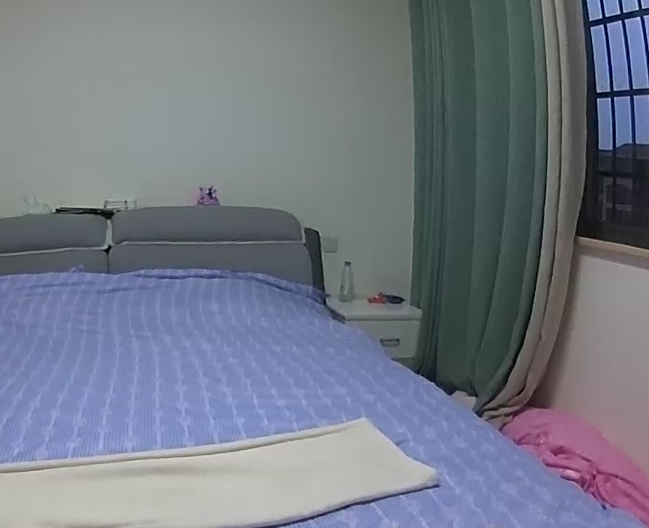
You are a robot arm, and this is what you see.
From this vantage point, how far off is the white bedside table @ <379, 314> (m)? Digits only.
2.569
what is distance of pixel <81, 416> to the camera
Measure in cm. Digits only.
88.9
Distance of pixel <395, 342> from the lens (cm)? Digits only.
260.2
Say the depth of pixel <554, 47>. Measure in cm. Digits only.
157.8
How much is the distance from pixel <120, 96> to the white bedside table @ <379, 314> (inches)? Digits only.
66.7
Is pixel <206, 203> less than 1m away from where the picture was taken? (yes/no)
no
